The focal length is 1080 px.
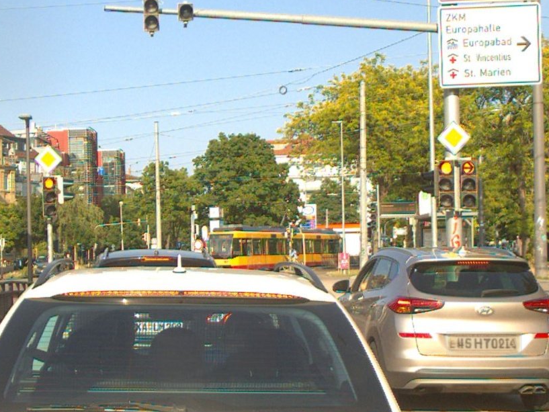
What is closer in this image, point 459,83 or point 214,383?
point 214,383

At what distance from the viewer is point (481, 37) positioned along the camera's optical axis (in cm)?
1953

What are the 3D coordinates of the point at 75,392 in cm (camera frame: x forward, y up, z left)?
(347, -58, 65)

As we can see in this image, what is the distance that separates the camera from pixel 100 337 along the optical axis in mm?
3548

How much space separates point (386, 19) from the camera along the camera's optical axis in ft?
64.8

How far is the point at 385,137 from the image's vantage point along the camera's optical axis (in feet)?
226

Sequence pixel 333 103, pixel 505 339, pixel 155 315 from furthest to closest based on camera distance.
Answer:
pixel 333 103 → pixel 505 339 → pixel 155 315

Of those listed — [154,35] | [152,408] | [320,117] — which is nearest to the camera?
[152,408]

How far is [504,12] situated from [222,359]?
17085mm

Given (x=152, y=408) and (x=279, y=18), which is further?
(x=279, y=18)

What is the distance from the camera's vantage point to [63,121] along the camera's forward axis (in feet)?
73.9

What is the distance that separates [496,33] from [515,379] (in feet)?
33.3

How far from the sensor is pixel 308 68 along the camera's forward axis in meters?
30.8

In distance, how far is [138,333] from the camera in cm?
346

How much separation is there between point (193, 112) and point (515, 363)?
4860 centimetres

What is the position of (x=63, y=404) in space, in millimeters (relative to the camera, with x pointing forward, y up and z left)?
(3292, -586, 651)

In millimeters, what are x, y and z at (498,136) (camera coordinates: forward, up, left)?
(52945, 3112, -10597)

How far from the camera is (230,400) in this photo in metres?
3.30

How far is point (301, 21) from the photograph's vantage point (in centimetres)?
1952

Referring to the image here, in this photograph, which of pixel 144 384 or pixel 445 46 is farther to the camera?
pixel 445 46

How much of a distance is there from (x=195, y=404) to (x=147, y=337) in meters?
0.33

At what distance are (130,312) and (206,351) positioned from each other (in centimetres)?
34

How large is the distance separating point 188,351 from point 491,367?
761cm
